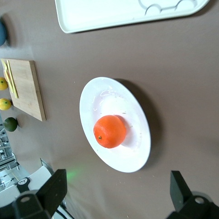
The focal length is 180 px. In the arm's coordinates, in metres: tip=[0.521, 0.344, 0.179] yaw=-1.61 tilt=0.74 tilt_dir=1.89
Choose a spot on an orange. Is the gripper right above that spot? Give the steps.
Orange: at (110, 131)
Where the gripper would land: (194, 116)
Offset right in the picture ≈ -0.152 m
Offset up in the picture ≈ -0.056 m
Picture right, in the arm's axes = (cos(yaw), sin(yaw)) = (cos(-1.61), sin(-1.61)) = (-0.039, -0.999)
Picture up, in the arm's axes = (-sin(yaw), cos(yaw)) = (0.999, -0.039)
Move = offset right * picture right + offset up * picture up = -0.152 * (-0.039, -0.999) + (-0.056) * (0.999, -0.039) = (-0.050, 0.154) m
Target = tip + move = (0.521, 0.344) + (-0.050, 0.154) = (0.471, 0.498) m
Distance to move = sqrt((-0.050)^2 + 0.154^2) = 0.162 m
Lined up (within 0.02 m)? 0.162 >= 0.02, so no
